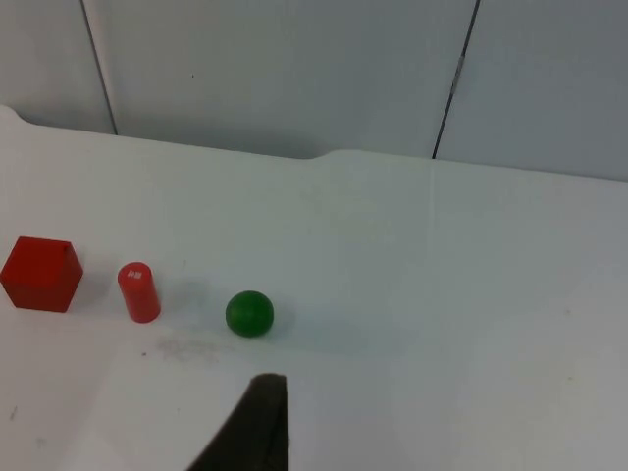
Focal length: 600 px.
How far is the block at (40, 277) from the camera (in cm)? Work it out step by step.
True span ≈ 6.6 cm
Edges: (37, 310), (45, 239)
Apparent span = √((45 − 37)² + (310 − 239)²) = 71 px
Distance = focal length × true span / apparent span = 600 × 6.6 / 71 = 55.8 cm
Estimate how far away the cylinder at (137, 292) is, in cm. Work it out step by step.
True span ≈ 2.6 cm
Edges: (124, 297), (154, 287)
Apparent span = √((154 − 124)² + (297 − 287)²) = 32 px
Distance = focal length × true span / apparent span = 600 × 2.6 / 32 = 48.8 cm
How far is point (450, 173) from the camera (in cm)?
71.0
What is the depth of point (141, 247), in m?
0.61
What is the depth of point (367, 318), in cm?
57.5
